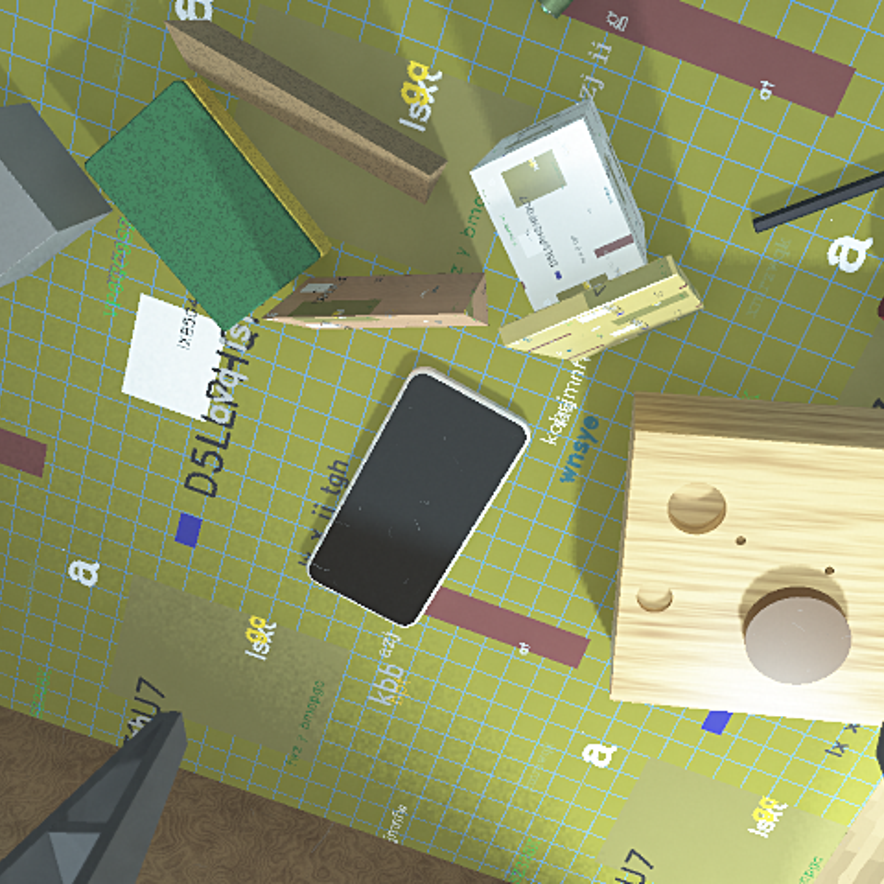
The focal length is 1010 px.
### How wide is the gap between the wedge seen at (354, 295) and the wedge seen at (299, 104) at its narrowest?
37 millimeters.

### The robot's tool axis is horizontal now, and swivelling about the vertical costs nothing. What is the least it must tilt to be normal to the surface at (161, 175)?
90°.

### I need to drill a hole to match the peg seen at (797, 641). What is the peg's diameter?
55 millimeters.

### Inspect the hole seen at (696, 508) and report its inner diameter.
30 millimeters.

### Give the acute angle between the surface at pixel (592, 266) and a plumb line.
90°.

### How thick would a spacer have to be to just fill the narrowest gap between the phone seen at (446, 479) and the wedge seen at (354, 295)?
22 millimeters.

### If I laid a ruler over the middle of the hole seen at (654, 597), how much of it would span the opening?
19 millimeters.

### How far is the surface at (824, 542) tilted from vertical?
90°.

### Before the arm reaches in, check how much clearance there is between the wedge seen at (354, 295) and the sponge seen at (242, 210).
5 millimeters.

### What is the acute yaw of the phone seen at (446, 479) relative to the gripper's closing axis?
61°.

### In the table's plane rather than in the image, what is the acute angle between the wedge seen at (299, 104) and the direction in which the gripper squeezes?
29°.

